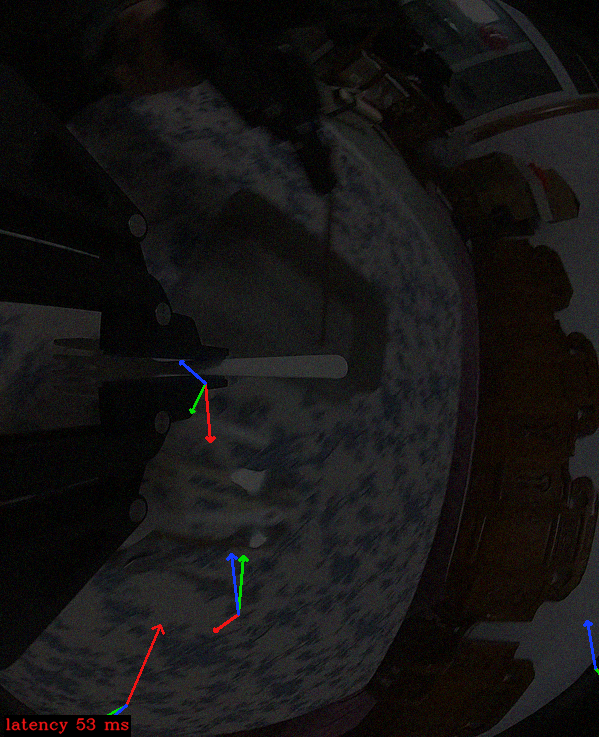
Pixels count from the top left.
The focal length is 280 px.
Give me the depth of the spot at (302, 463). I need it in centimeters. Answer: 27.0 cm.
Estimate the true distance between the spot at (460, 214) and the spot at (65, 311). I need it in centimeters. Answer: 197.9 cm.
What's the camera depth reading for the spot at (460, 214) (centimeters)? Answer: 137.0 cm.
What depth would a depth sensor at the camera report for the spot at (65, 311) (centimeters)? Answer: 15.6 cm.
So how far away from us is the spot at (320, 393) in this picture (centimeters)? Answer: 29.6 cm.
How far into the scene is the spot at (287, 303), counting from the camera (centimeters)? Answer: 28.2 cm.
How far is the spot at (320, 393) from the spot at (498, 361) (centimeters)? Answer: 125.6 cm.
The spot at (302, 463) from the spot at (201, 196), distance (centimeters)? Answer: 28.5 cm.
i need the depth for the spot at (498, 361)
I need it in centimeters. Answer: 108.8 cm.
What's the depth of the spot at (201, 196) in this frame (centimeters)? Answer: 23.6 cm.
